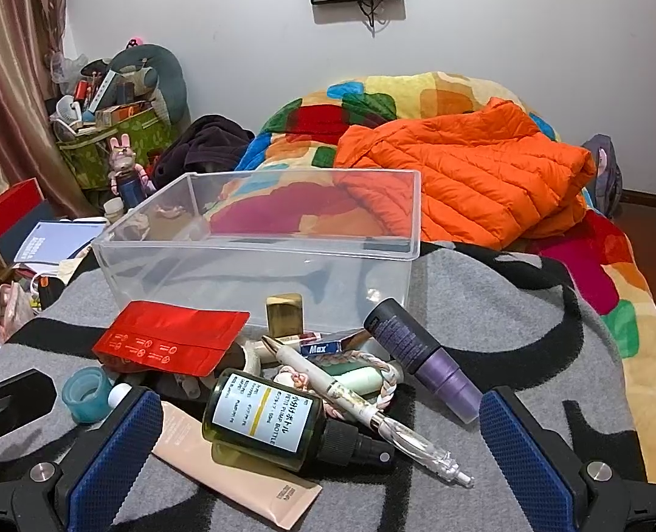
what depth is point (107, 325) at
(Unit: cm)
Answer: I'd estimate 29.4 cm.
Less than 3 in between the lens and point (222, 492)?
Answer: No
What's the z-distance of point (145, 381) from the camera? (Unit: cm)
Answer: Point (145, 381) sits about 23.3 cm away.
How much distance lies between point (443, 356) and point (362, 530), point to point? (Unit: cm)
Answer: Just about 10.5 cm.
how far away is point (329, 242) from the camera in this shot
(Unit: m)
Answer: I'd estimate 0.387 m.
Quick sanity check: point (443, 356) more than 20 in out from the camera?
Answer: No
